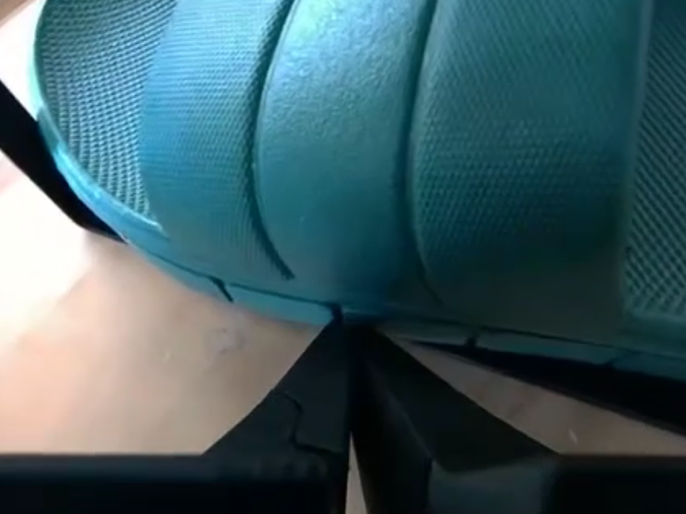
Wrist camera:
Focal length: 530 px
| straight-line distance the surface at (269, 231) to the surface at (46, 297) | 8.8 centimeters |
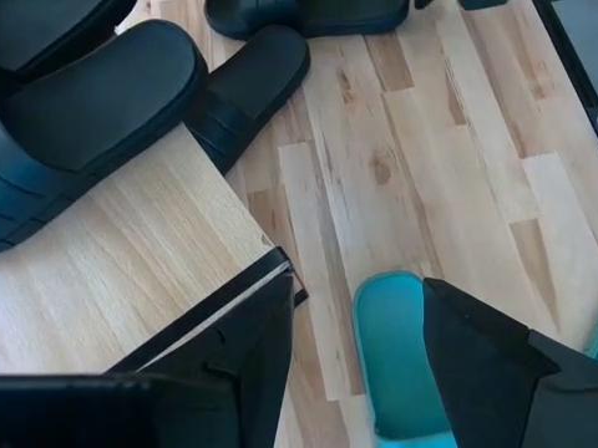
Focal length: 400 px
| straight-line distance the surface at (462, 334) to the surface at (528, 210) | 40.2 centimeters |
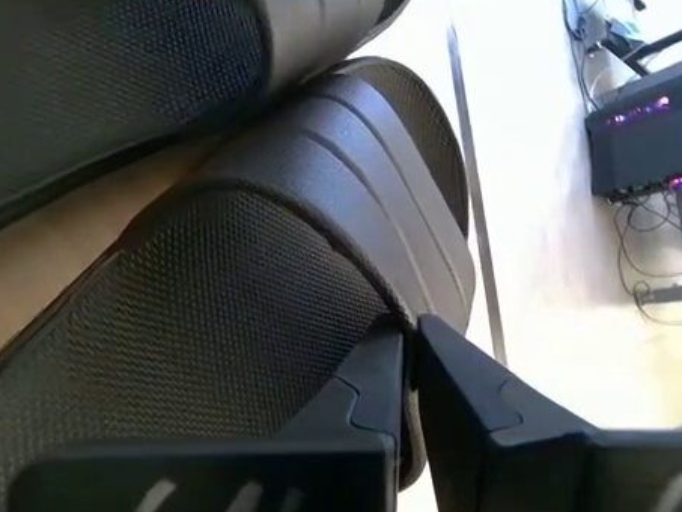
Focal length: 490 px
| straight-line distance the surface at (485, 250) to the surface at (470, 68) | 78.2 centimeters |
